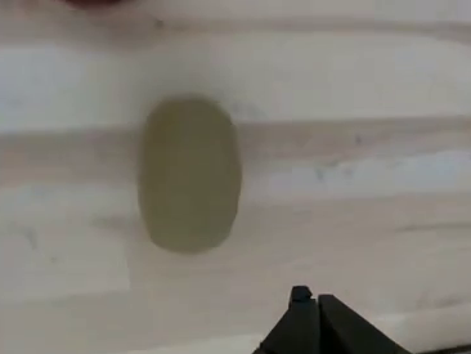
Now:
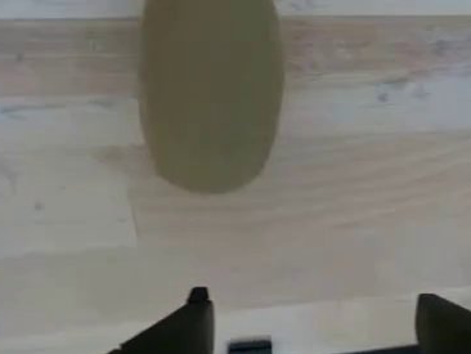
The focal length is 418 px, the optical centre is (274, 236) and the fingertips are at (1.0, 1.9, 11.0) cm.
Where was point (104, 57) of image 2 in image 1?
[113, 154]
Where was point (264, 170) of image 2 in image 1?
[230, 234]
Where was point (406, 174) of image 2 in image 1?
[341, 230]
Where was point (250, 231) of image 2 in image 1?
[220, 277]
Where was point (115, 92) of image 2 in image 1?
[119, 178]
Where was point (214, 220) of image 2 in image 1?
[192, 270]
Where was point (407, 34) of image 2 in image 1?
[334, 132]
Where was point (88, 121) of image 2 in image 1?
[97, 199]
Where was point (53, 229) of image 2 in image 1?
[64, 278]
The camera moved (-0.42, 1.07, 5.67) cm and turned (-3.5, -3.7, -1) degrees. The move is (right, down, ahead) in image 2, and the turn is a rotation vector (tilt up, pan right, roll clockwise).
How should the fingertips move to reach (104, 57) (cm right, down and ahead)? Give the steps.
Match in image 1: (113, 154)
Lens distortion: small
With the camera's turn undone = (113, 154) rotated by (3.5, 3.7, 1) degrees = (143, 127)
Disparity in y = 127 − 57 = 70 px
Pixels from centre = 127 − 236 = -109 px
Depth = (focal length × move down − pixels from centre × move ahead) ÷ disparity = (418 × 1.07 − (-109) × 5.67) ÷ 70 = (447.26 − (-618.03)) ÷ 70 = 1065.29 ÷ 70 = 15.2 cm
Right of the camera = (x − centre x) × depth ÷ focal length = (104 − 274) × 15.2 ÷ 418 = -6.2 cm
Down from the camera = (y − centre y) × depth ÷ focal length = (57 − 236) × 15.2 ÷ 418 = -6.5 cm
Offset = (right, down, depth) − fingertips = (-6.2, -6.5, 15.2) − (1.0, 1.9, 11.0) = (-7.2, -8.4, 4.2) cm
Between the fingers? no
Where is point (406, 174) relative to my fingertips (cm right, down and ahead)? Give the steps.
Match in image 1: (341, 230)
Lens distortion: small
With the camera's turn undone = (341, 230) rotated by (3.5, 3.7, 1) degrees = (370, 206)
Disparity in x = 370 − 406 = -36 px
Pixels from centre = 370 − 274 = 96 px
Depth = (focal length × move right − pixels from centre × move ahead) ÷ disparity = (418 × (-0.42) − 96 × 5.67) ÷ (-36) = (-175.56 − 544.32) ÷ (-36) = -719.88 ÷ (-36) = 20.0 cm
Right of the camera = (x − centre x) × depth ÷ focal length = (406 − 274) × 20.0 ÷ 418 = 6.3 cm
Down from the camera = (y − centre y) × depth ÷ focal length = (174 − 236) × 20.0 ÷ 418 = -3.0 cm
Offset = (right, down, depth) − fingertips = (6.3, -3.0, 20.0) − (1.0, 1.9, 11.0) = (5.3, -4.9, 9.0) cm
Between the fingers? no
